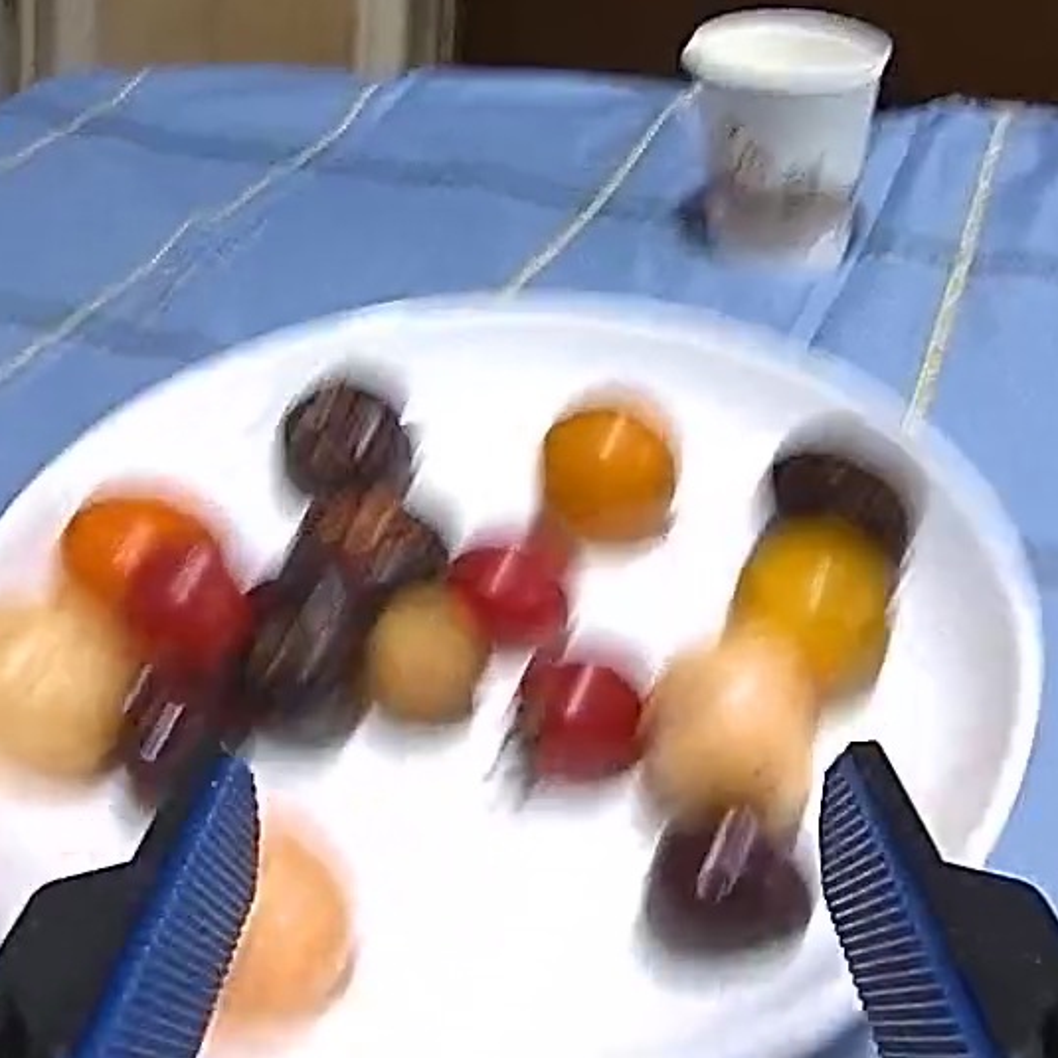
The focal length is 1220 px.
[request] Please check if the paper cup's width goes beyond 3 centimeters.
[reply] Yep.
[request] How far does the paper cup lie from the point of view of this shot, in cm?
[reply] About 40.3 centimeters.
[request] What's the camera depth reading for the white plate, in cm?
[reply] About 22.2 centimeters.
